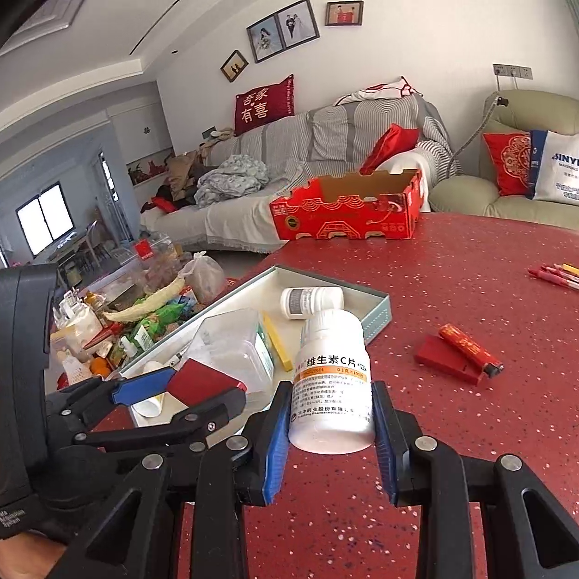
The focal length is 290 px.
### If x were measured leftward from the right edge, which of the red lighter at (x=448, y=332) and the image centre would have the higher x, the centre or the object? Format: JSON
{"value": "the centre"}

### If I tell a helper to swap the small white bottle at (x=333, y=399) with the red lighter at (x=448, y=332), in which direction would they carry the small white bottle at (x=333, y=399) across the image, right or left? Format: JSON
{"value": "right"}

